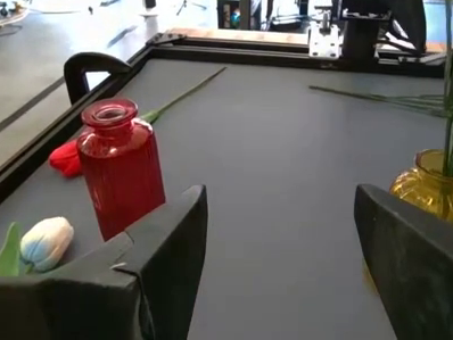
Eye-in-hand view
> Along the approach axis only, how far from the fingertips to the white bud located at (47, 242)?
13.8 cm.
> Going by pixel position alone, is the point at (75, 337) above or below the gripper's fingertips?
Below.
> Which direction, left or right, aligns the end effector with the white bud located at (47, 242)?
Left.
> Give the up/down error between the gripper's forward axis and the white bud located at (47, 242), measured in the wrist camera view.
11.4 cm down.
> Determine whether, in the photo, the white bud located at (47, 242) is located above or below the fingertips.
Below.
